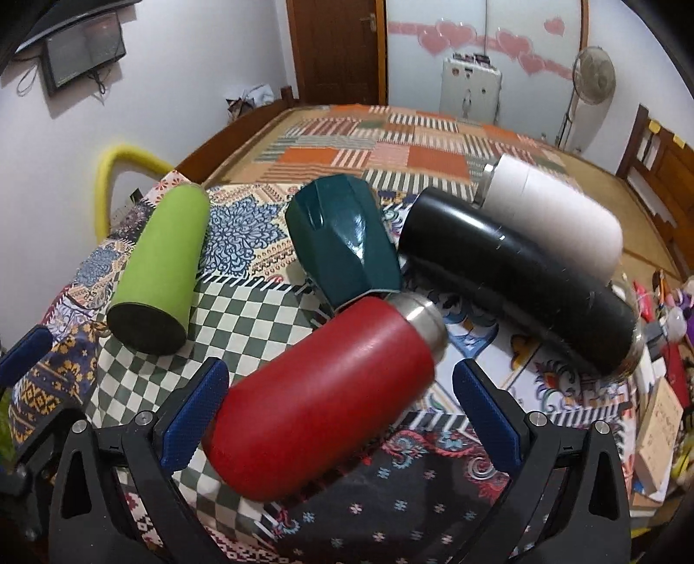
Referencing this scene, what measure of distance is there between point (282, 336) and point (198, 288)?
100 millimetres

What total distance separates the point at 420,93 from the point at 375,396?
2120 millimetres

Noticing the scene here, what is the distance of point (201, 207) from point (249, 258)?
7.8 cm

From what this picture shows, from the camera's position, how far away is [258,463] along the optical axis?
85 millimetres

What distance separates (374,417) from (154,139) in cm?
152.1

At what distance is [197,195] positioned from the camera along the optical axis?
0.24m

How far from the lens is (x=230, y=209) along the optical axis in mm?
292

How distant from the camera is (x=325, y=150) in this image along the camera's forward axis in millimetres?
754

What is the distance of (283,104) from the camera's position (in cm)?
106.4

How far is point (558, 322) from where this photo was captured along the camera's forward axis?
0.12 m

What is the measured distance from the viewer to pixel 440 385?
0.15m

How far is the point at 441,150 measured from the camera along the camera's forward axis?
734 millimetres

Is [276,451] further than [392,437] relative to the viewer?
No

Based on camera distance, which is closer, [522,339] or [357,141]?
[522,339]

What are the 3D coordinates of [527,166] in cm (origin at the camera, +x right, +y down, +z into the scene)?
(15.3, -9.9, 16.2)

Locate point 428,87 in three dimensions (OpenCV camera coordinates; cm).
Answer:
(64.7, -144.6, 146.4)

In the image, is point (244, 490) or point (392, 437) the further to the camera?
point (392, 437)
